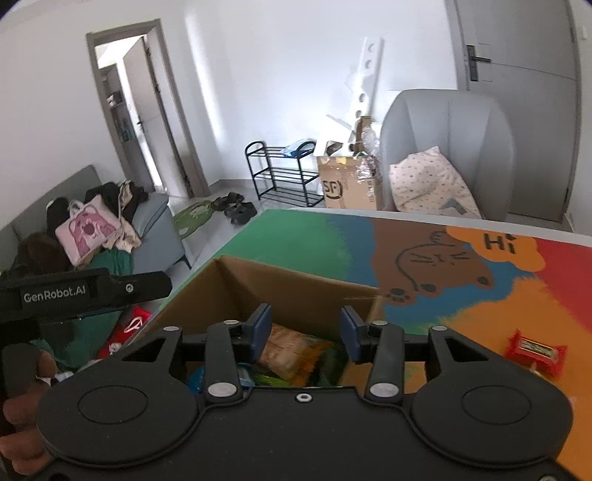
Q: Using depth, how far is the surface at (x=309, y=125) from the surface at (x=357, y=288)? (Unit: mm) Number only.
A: 2067
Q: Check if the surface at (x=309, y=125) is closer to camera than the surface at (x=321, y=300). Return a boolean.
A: false
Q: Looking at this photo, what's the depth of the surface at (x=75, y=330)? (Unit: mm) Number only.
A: 1040
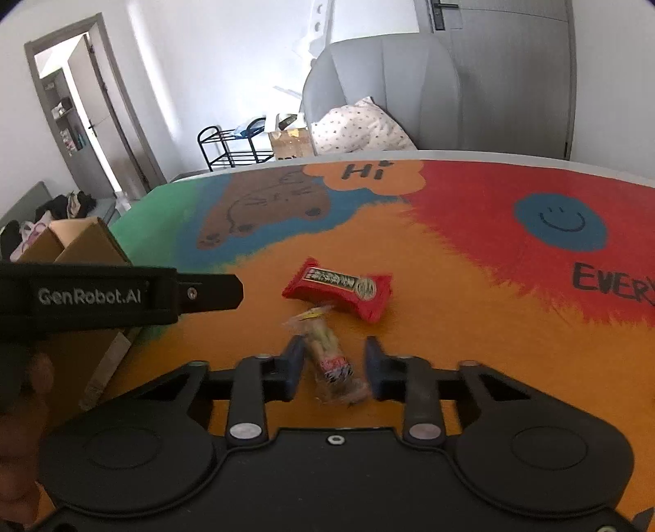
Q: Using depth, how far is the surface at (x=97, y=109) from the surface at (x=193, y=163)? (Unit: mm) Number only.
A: 1300
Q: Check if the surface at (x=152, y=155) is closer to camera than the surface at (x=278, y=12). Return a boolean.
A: false
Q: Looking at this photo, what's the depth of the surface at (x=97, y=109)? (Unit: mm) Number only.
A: 2014
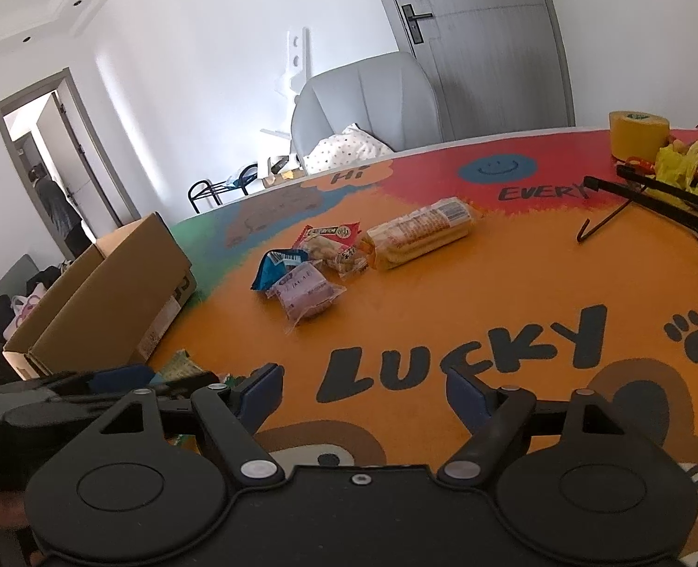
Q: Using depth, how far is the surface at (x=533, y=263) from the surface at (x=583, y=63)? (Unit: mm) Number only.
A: 1618
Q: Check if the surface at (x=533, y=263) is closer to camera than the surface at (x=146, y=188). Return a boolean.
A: true
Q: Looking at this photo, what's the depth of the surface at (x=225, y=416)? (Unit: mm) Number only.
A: 76
